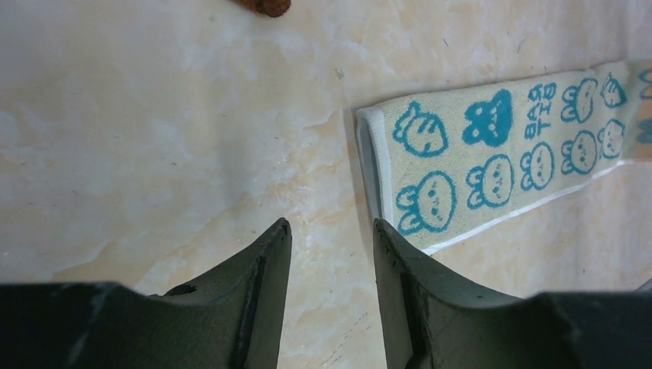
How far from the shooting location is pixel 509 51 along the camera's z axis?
30.6 centimetres

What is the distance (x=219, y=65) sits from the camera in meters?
0.183

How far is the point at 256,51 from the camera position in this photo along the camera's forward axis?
7.56 inches

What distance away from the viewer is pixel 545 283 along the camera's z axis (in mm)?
378

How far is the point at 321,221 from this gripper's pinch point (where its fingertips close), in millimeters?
75

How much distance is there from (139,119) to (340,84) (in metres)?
0.122

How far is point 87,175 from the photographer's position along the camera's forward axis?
158mm

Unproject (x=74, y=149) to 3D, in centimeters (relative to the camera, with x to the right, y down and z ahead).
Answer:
(-12.1, -1.6, 15.5)

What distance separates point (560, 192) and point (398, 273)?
0.370 m

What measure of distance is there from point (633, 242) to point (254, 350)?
0.635 meters

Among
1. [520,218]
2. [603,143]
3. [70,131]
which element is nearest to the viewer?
[70,131]

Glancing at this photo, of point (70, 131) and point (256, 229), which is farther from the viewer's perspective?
point (256, 229)

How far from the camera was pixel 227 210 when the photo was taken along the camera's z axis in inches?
7.57

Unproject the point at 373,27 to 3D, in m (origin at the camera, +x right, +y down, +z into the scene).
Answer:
(0.029, -0.109, 0.230)

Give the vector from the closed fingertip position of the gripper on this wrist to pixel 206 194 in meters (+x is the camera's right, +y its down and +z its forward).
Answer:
(-0.070, -0.014, 0.037)

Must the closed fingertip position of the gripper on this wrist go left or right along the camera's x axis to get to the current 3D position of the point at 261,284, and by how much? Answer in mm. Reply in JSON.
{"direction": "left", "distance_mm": 18}

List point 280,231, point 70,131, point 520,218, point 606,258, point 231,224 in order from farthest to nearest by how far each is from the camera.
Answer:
point 606,258
point 520,218
point 231,224
point 70,131
point 280,231

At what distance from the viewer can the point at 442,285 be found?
0.078m

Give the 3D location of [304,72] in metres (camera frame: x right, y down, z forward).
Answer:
(-0.017, -0.070, 0.208)

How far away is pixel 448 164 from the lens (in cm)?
27.1

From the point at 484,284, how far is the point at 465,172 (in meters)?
0.119

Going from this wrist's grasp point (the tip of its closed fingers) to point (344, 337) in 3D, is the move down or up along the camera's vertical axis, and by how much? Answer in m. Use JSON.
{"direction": "down", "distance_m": 0.093}

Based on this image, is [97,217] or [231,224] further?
[231,224]

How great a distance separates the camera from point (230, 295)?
0.220ft

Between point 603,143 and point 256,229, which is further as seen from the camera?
point 603,143

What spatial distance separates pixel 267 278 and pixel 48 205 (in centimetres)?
13.0

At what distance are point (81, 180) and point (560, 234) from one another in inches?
17.85
